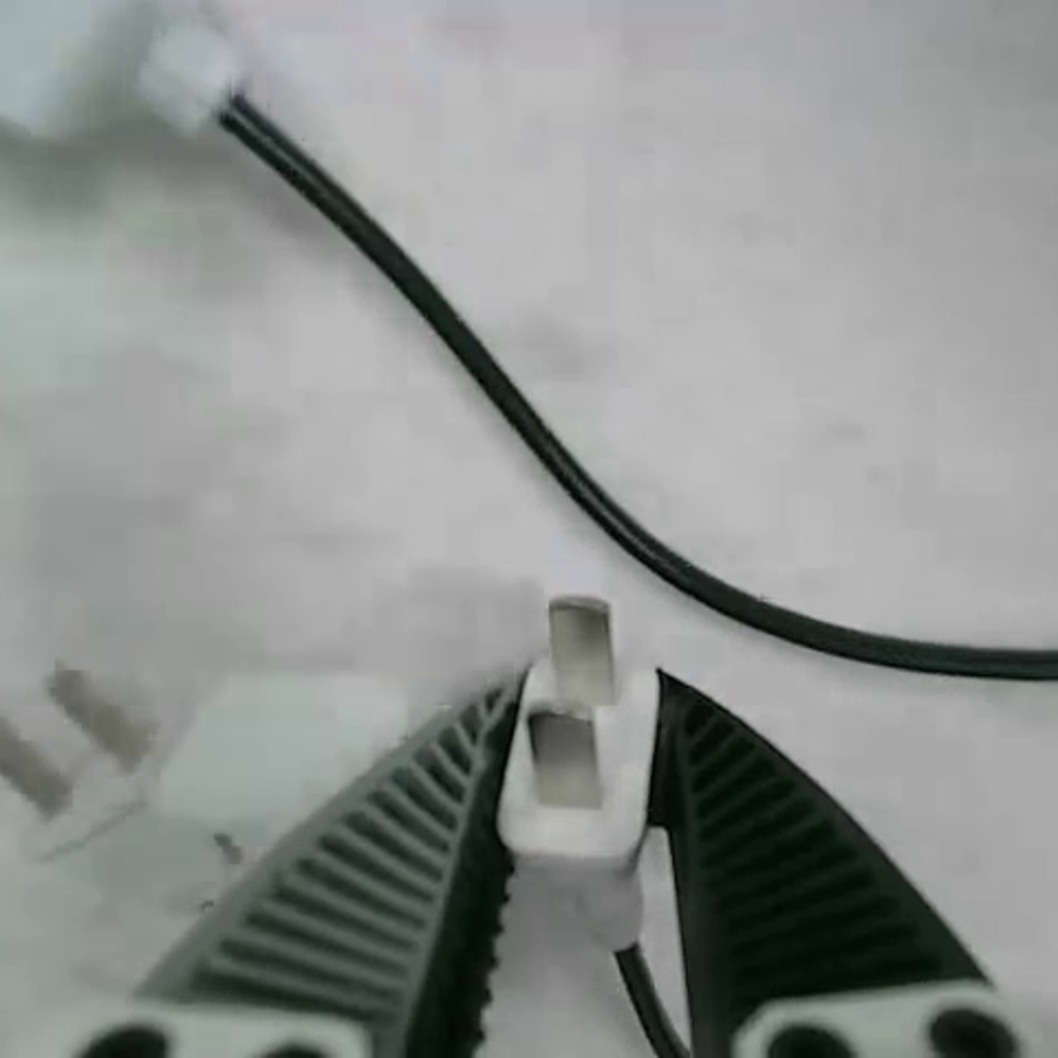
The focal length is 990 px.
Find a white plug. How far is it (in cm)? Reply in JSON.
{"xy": [571, 816], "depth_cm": 10.7}
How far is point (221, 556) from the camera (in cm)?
13.2
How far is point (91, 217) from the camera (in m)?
0.12
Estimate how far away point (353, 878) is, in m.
0.09
